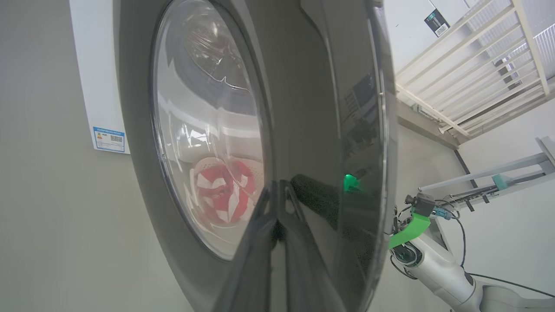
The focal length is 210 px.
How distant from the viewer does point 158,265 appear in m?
0.572
